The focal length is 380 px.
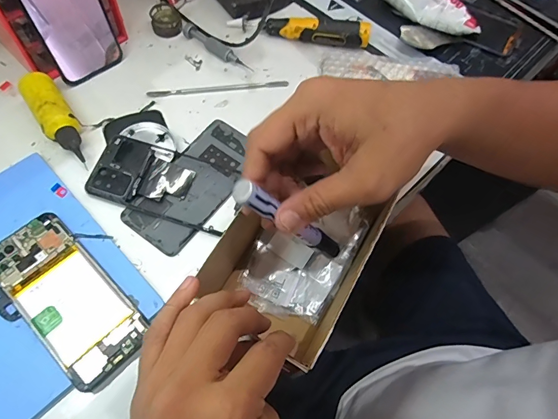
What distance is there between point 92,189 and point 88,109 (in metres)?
0.112

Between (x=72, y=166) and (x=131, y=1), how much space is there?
0.907ft

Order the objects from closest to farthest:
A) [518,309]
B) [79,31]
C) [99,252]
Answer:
[99,252]
[79,31]
[518,309]

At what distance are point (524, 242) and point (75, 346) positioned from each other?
1.341m

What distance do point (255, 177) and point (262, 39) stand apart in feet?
1.078

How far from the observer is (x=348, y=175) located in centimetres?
23.0

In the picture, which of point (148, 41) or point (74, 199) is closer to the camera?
point (74, 199)

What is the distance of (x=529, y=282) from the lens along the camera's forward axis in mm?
1198

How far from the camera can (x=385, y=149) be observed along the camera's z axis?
22.5 cm

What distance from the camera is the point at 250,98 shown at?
18.35 inches

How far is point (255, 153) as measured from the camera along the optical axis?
24.2 cm

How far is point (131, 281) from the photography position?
1.128 feet

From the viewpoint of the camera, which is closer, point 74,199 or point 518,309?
point 74,199

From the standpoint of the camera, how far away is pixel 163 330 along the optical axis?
21.6 cm

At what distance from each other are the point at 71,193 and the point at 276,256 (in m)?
0.217

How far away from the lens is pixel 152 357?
0.686 ft

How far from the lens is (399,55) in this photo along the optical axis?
510mm

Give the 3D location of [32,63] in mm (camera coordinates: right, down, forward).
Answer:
(-278, -164, 425)

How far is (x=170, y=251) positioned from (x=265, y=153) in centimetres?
17.1

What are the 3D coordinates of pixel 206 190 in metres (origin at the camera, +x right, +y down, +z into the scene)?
(-0.076, -0.020, 0.397)

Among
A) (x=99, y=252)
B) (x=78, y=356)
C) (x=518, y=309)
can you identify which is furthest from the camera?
(x=518, y=309)

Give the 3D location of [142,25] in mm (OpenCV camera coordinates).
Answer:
(-182, -245, 507)
